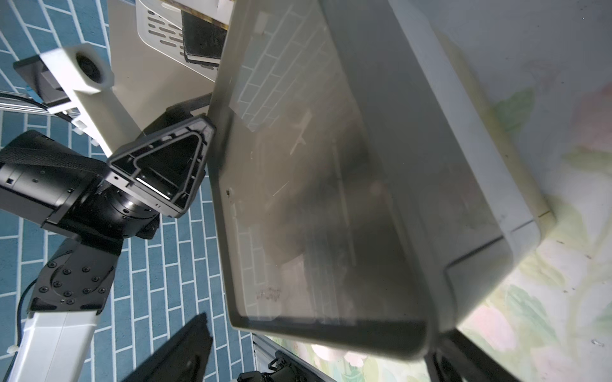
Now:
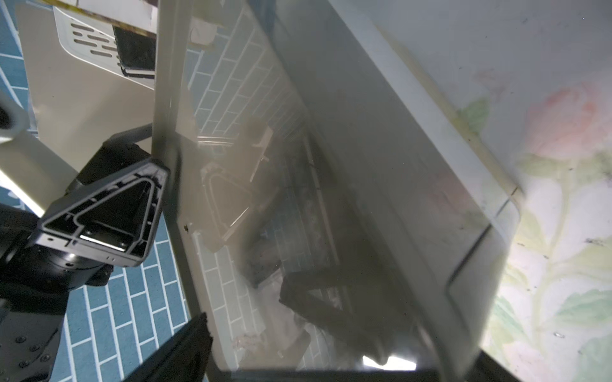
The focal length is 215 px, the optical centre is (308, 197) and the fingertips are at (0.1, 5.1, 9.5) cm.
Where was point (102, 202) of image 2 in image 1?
[157, 150]
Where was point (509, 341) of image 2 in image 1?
[539, 345]
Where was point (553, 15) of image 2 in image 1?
out of view
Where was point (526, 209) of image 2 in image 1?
[569, 205]
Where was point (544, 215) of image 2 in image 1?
[589, 212]
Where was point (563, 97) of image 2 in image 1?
out of view
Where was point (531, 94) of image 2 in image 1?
[584, 84]
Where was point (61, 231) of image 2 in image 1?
[124, 171]
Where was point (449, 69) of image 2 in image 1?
[495, 60]
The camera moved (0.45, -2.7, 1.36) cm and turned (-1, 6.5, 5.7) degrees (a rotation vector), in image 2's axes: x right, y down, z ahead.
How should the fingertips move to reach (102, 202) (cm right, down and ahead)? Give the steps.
Match in image 1: (157, 150)
Lens distortion: small, but non-square pixels can throw off triangulation
Depth by eye: about 14.1 cm
Right of the camera = (x - centre x) * depth / focal length = (102 - 308) * 14.1 / 215 = -13.5 cm
Down from the camera = (y - centre y) * depth / focal length = (202 - 197) * 14.1 / 215 = 0.3 cm
Offset = (right, down, depth) - fingertips = (-13.5, 0.3, 14.1) - (0.1, 5.1, 9.5) = (-13.6, -4.8, 4.6) cm
Between the fingers? no
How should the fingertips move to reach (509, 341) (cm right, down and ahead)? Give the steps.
Match in image 1: (539, 345)
Lens distortion: small
Without the rotation = (539, 345) rotated by (1, -6.5, -5.7) degrees = (501, 305)
Parallax in y = 305 - 341 = -36 px
Pixels from centre = 305 - 197 = 108 px
Depth = (focal length * move down - pixels from centre * move ahead) / parallax = (215 * (-2.7) - 108 * 1.36) / (-36) = (-580.5 - 146.88) / (-36) = -727.38 / (-36) = 20.2 cm
Right of the camera: about 18.9 cm
Down from the camera: about 12.6 cm
Offset = (right, down, depth) - fingertips = (18.9, 12.6, 20.2) - (0.1, 5.1, 9.5) = (18.8, 7.5, 10.7) cm
Between the fingers? no
